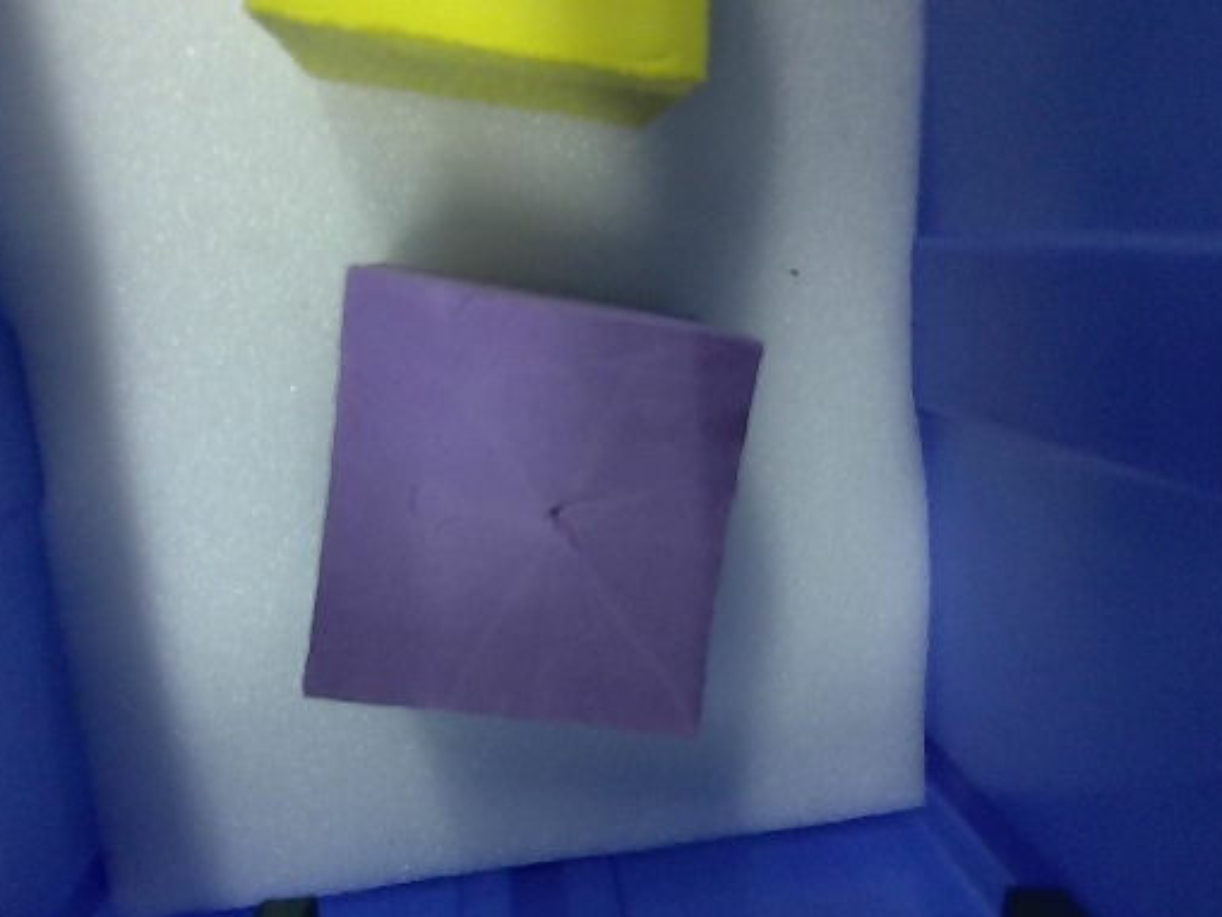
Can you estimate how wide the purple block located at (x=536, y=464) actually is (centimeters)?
Approx. 5.6 cm.
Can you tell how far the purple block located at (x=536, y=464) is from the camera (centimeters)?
Approx. 15.6 cm.
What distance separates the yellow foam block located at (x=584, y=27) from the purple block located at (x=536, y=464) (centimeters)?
Approx. 5.7 cm.
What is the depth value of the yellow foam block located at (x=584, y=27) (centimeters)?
Approx. 14.2 cm.
